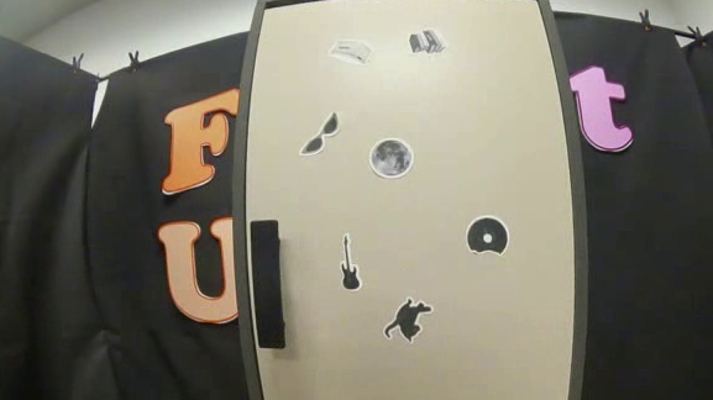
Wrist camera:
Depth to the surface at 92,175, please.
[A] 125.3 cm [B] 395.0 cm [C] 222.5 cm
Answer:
A
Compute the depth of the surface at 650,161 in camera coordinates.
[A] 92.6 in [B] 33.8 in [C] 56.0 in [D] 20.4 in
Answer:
B
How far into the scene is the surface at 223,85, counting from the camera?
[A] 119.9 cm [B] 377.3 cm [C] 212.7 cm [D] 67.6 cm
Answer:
A
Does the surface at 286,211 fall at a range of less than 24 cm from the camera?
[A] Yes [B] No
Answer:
B
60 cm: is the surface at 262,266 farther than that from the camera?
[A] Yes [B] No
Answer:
B
